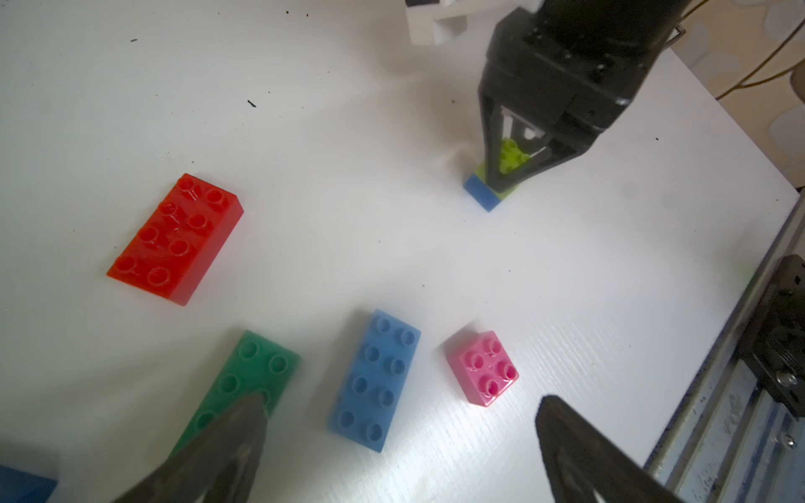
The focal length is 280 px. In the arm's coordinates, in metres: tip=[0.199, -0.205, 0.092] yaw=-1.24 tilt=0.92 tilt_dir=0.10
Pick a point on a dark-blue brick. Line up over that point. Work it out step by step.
Dark-blue brick: pixel (481, 195)
Going straight down, the gripper lands at: (368, 400)
Gap right in the image ~ 0.089 m
Gap up in the image ~ 0.141 m
Image right, in the arm's axes = (cos(yaw), sin(yaw)) = (cos(-1.24), sin(-1.24)) = (0.325, -0.946)
Image up, in the arm's axes = (-sin(yaw), cos(yaw)) = (0.946, 0.325)
Move = gap right * image right + gap up * image up = 0.089 * (0.325, -0.946) + 0.141 * (0.946, 0.325) = (0.162, -0.038) m
Goal = tip + move = (0.199, -0.205) + (0.162, -0.038) = (0.361, -0.243) m
Distance to move = sqrt(0.162**2 + (-0.038)**2) = 0.166 m
Lined up already (within 0.02 m)? 0.166 >= 0.02, so no
